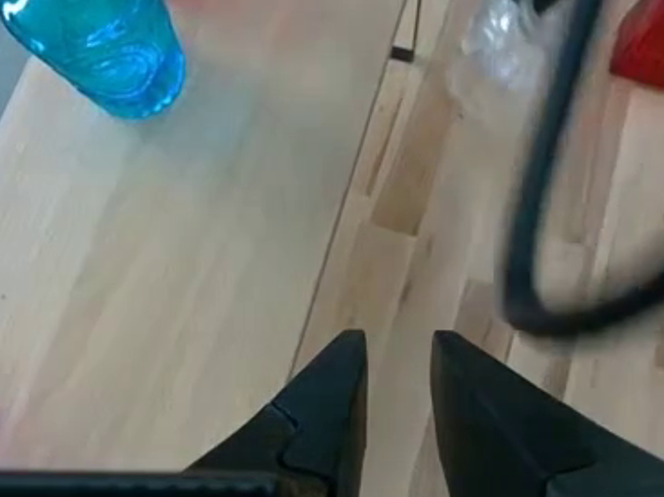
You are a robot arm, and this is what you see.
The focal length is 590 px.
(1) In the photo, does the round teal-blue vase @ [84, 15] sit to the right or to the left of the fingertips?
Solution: left
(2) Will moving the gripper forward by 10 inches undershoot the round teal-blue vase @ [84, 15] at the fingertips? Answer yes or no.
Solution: no
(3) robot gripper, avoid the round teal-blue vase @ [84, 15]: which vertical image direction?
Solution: down
